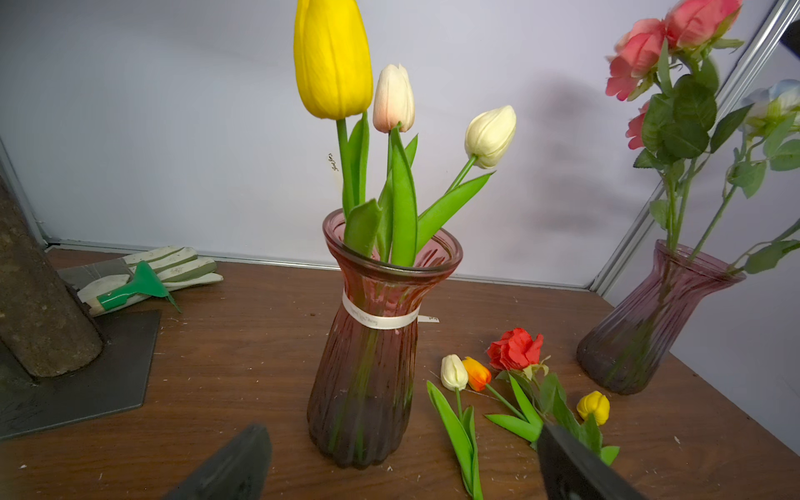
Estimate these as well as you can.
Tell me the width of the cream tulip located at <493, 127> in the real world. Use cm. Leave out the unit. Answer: 3.3
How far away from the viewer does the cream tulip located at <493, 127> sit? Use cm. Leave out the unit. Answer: 20.9
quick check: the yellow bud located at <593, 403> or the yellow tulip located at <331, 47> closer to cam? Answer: yellow tulip
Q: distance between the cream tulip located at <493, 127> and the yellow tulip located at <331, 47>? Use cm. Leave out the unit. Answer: 13.4
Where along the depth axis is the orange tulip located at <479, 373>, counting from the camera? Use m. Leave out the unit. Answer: 0.378
